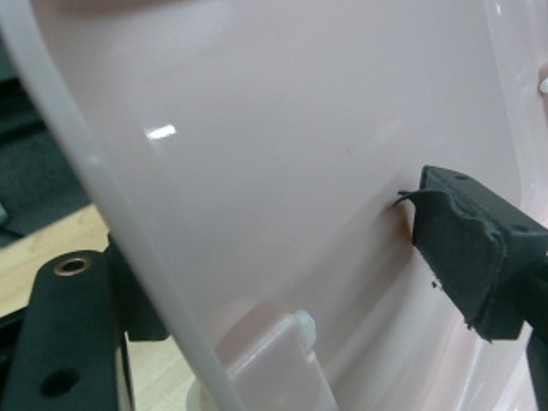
farther target (the surface at (521, 225), the surface at (52, 208)): the surface at (52, 208)
distance between the surface at (28, 190) and the surface at (60, 303): 150 centimetres
the surface at (9, 148) camera range: 147 centimetres
